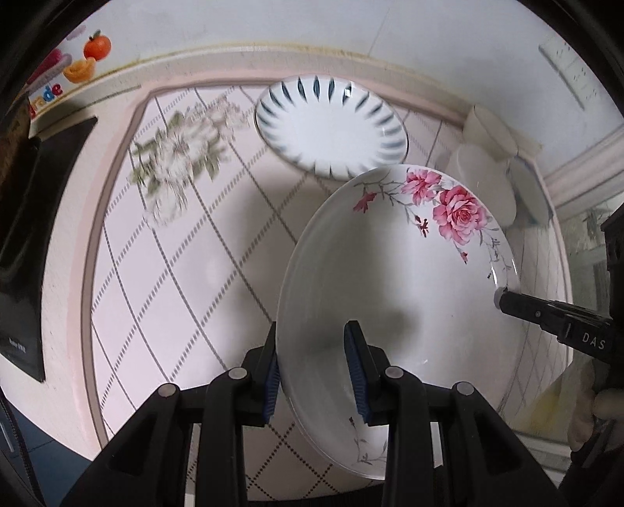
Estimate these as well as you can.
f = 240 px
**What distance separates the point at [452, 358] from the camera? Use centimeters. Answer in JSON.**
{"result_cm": 14.0}

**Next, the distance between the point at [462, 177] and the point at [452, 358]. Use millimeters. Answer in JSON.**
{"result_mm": 182}

